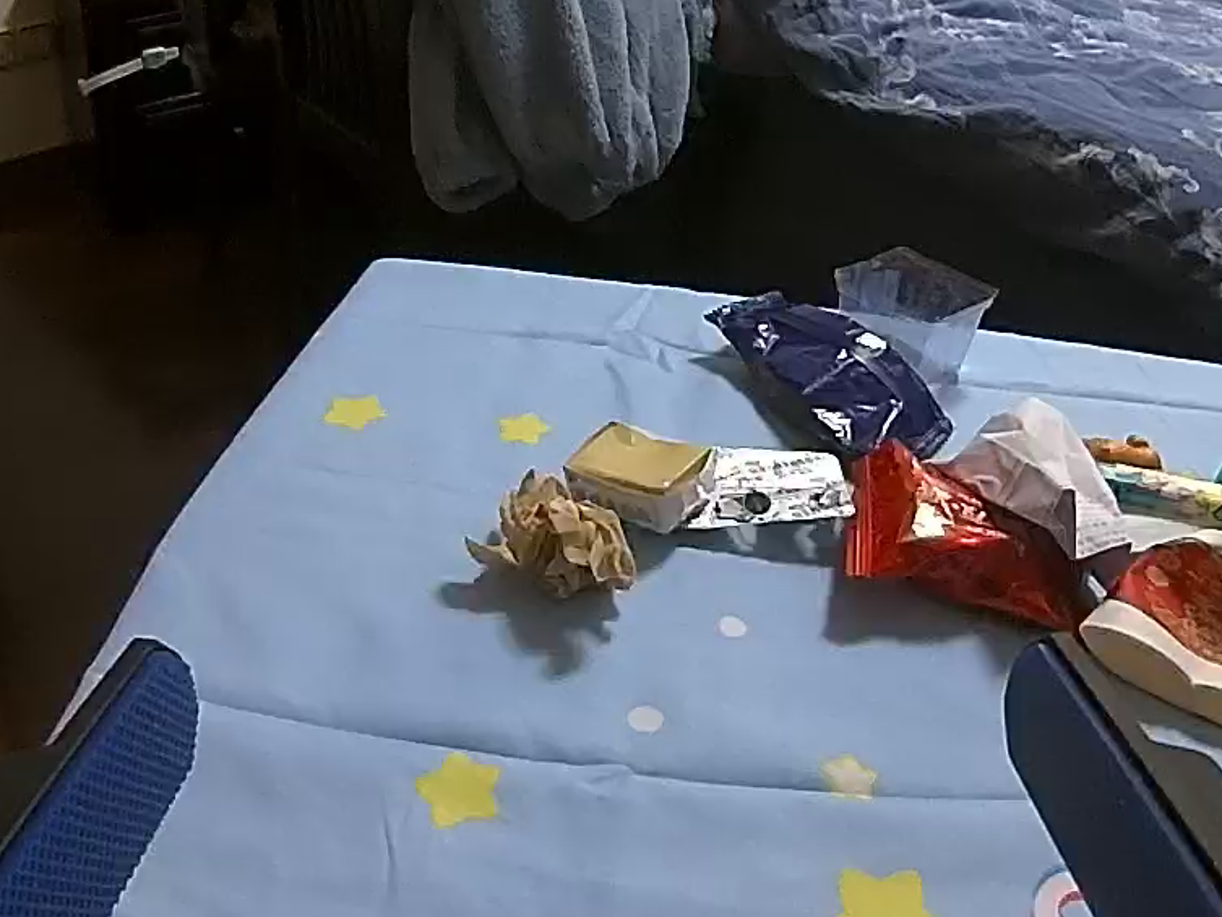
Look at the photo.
To narrow the gap between the red foil wrapper and the crumpled brown paper ball by nudging only the crumpled brown paper ball, which side of the crumpled brown paper ball do you touch, right or left, in the camera's view? Answer: Left.
To close the gap between the crumpled brown paper ball and the red foil wrapper by moving only the crumpled brown paper ball, which way should the arm slide it in the image, left or right? Answer: Right.
If every pixel's x were replaced by width minus x, which side would the dark blue bag at (x=831, y=367) land on, left or right? Answer: Left.
